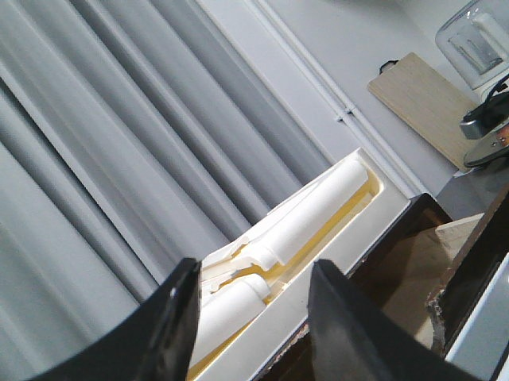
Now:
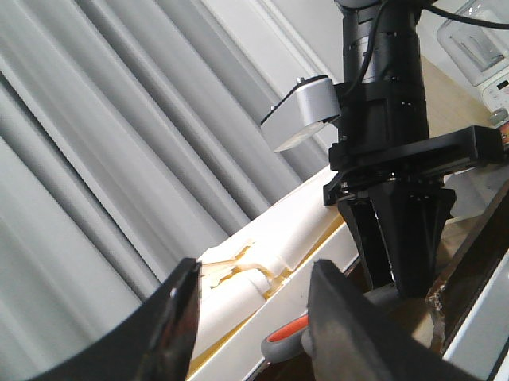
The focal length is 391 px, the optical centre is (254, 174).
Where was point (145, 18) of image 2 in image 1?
[144, 24]
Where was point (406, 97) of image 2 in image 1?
moved
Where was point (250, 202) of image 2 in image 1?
[250, 206]
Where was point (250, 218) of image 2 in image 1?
[250, 223]
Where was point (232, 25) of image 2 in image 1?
[231, 30]
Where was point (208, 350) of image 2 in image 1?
[208, 356]
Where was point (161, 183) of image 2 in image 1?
[161, 188]
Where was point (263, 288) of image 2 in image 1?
[263, 293]
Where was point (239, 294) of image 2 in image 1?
[239, 300]
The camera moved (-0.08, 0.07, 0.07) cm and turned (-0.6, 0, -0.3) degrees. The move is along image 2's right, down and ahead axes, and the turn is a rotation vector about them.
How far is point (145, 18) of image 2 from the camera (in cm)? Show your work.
Same point in image 1: (144, 24)
Lens distortion: small
Without the rotation = (144, 24) rotated by (0.6, 0, 0.3) degrees = (144, 19)
Shift in x = 144 − 145 = -1 px, too small to triangulate
Depth by eye ≈ 100.4 cm
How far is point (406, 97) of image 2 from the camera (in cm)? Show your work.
Same point in image 1: it moved, so can't triangulate
Depth by eye ≈ 26.2 cm
